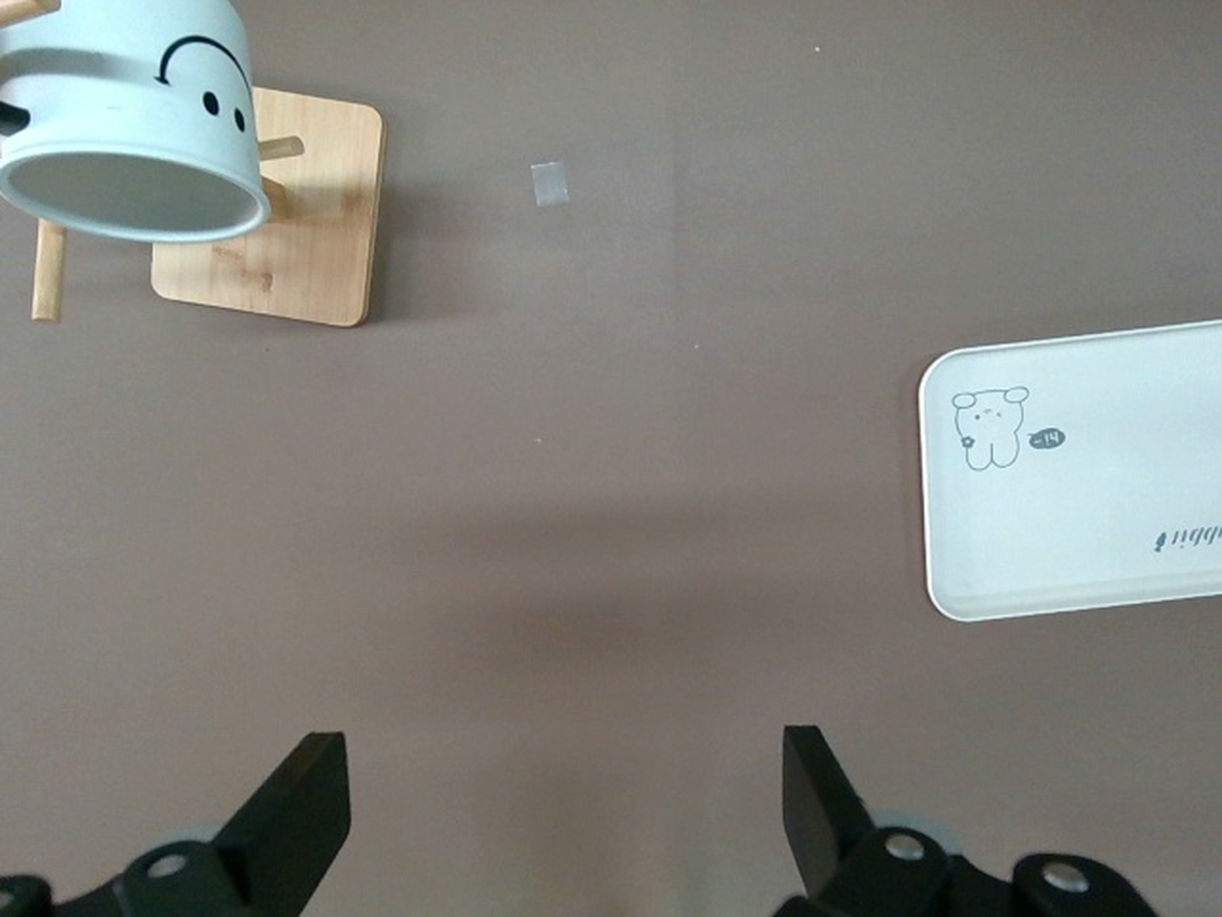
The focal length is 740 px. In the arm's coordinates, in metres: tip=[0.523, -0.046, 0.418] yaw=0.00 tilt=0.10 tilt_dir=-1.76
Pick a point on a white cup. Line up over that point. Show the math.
White cup: pixel (125, 94)
Spot straight below the gripper: (613, 447)
Error right in the picture ≈ -0.167 m
Error up in the picture ≈ 0.180 m
Picture right, in the arm's axes = (cos(yaw), sin(yaw)) = (cos(0.00), sin(0.00)) = (1.000, 0.000)
Picture up, in the arm's axes = (-sin(yaw), cos(yaw)) = (0.000, 1.000)
Move = error right × picture right + error up × picture up = -0.167 × (1.000, 0.000) + 0.180 × (0.000, 1.000) = (-0.167, 0.180) m
New position = tip + move = (0.523, -0.046) + (-0.167, 0.180) = (0.356, 0.134) m
Distance to move = √((-0.167)² + 0.180²) = 0.246 m
Lined up already (within 0.02 m)? 0.246 ≥ 0.02, so no
